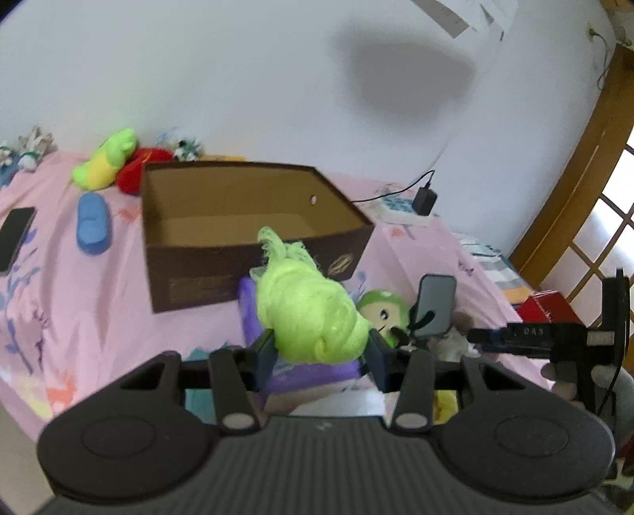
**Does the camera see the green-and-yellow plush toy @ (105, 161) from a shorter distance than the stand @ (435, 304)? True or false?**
False

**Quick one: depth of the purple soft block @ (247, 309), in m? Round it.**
Around 0.31 metres

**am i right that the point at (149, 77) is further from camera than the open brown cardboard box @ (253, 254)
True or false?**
True

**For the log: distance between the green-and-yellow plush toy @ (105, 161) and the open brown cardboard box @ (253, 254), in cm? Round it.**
Around 41 centimetres

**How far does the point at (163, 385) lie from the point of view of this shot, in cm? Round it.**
Around 7 centimetres

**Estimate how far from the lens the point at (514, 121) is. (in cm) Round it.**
Around 86 centimetres

